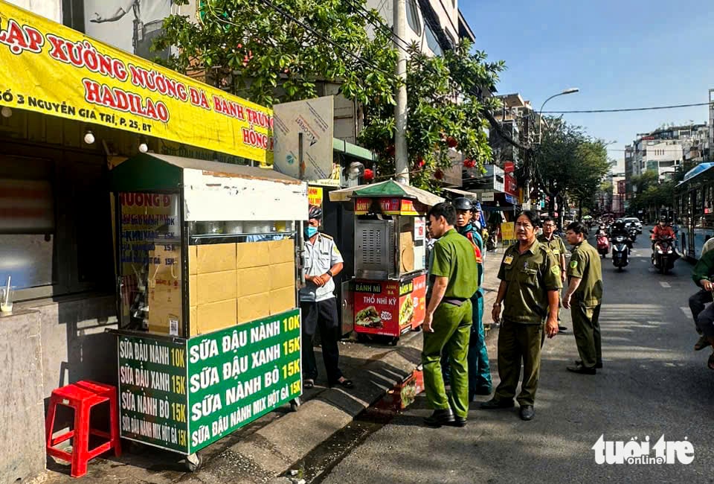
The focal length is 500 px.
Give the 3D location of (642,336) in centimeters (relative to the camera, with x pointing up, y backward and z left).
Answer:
(-142, -753, -427)

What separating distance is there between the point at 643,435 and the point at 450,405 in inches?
61.5

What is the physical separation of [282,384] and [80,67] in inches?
115

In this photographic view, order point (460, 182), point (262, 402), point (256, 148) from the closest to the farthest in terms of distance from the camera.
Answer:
point (262, 402) < point (256, 148) < point (460, 182)

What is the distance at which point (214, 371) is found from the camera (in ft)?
12.2

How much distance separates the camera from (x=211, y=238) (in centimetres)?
405

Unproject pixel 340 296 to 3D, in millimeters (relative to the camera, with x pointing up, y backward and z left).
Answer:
(-787, -7258, 241)

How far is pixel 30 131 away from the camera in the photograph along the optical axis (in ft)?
12.6

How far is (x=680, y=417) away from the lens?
14.6 ft

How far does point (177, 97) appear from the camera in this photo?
411cm

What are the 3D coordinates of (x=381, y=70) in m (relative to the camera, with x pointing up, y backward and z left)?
(2.83, -8.34, -0.40)

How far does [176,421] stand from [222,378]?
1.43ft

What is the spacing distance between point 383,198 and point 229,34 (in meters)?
3.30

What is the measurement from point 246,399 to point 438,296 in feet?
5.80

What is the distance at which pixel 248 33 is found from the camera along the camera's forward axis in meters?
7.65

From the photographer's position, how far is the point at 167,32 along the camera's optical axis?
7.80 meters

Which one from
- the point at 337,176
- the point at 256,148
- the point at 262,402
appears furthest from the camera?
the point at 337,176

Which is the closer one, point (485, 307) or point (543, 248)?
point (543, 248)

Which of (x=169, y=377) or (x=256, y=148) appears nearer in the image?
(x=169, y=377)

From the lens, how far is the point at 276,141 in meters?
5.62

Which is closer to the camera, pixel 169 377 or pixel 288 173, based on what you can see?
pixel 169 377

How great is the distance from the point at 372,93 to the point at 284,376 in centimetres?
517

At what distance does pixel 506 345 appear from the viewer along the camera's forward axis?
4754mm
